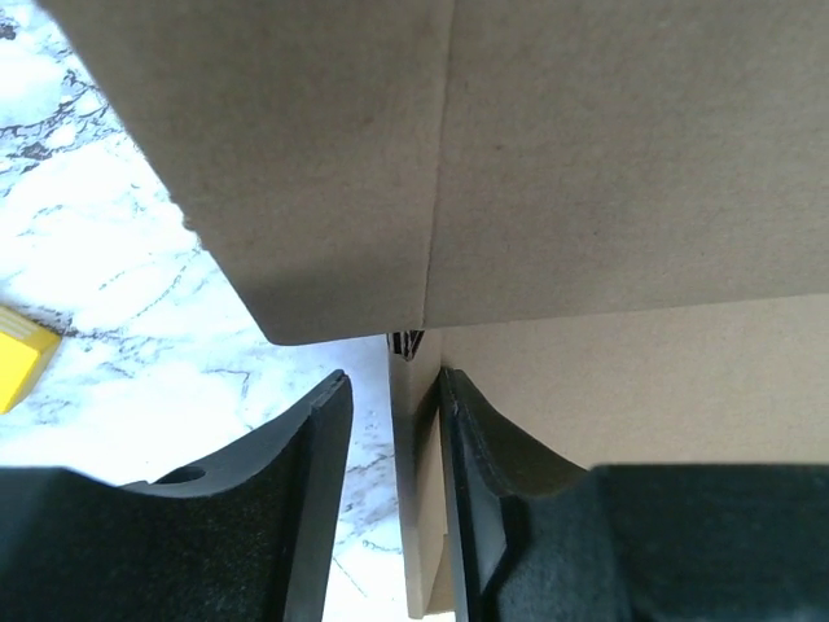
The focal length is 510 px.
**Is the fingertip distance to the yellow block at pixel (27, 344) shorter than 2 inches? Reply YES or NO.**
NO

